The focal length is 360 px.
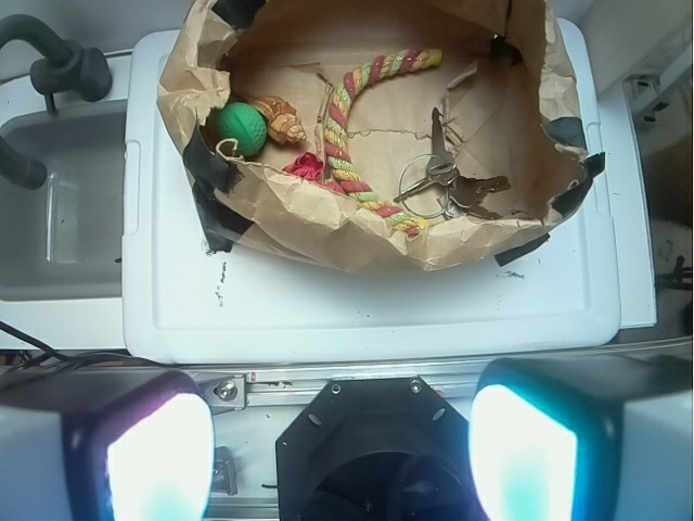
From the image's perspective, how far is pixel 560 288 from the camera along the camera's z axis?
0.938 ft

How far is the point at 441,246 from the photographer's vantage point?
19.1cm

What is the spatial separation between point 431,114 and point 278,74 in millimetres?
133

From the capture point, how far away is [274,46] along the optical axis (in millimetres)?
294

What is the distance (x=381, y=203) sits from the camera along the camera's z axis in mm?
287

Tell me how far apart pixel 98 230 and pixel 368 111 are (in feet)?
0.819

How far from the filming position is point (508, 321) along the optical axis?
11.16 inches

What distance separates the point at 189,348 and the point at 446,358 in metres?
0.204

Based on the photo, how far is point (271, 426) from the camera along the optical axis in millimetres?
277

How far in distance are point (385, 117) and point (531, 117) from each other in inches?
4.65

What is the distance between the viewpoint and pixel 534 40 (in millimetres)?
211

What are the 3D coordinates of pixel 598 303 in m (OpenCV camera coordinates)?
(0.223, 0.031, 0.284)

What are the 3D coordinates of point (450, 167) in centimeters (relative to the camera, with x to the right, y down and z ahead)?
(9.9, -8.0, 29.1)

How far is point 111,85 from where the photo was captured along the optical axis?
30.3 cm

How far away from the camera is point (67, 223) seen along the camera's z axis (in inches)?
11.64

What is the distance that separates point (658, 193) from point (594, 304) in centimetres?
12.2

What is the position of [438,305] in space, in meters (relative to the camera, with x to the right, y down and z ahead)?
(0.087, 0.032, 0.285)
